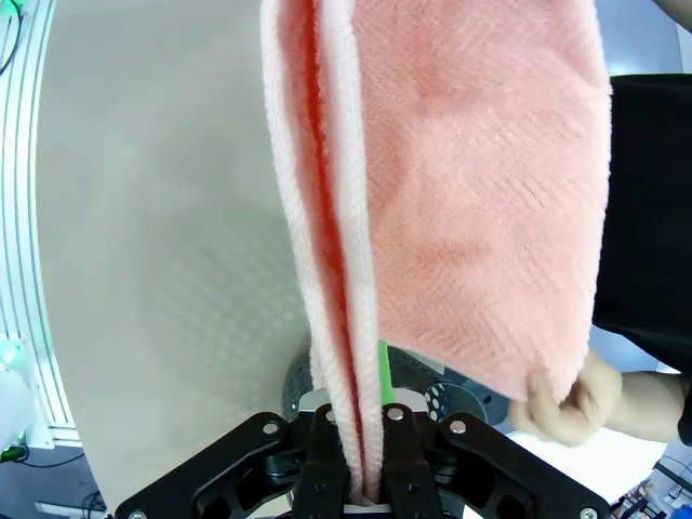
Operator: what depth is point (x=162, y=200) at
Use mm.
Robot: about 444 millimeters
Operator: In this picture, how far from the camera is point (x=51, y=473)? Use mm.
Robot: about 1338 millimeters
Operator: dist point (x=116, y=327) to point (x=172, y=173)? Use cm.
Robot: about 21.7 centimeters
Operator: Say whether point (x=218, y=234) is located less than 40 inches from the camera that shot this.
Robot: yes
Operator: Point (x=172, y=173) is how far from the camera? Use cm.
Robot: about 44.1 centimeters
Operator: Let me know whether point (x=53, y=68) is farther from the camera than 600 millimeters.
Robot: no
